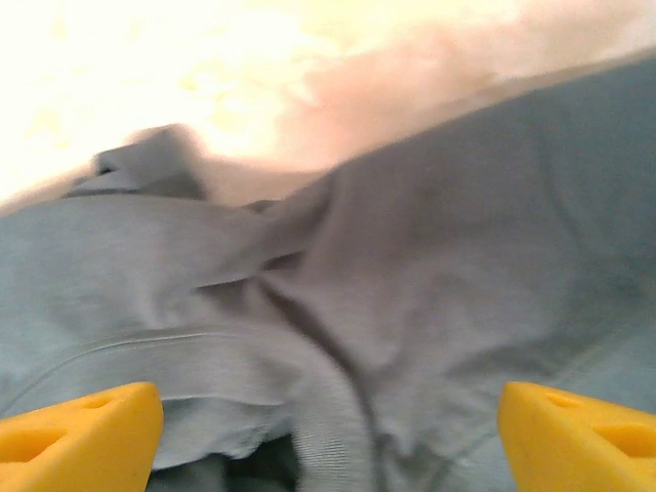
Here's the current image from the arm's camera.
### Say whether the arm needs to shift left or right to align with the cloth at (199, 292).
left

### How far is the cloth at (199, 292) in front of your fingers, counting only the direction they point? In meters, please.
0.080 meters

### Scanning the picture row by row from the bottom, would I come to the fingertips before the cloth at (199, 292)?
yes

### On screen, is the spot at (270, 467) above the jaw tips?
no

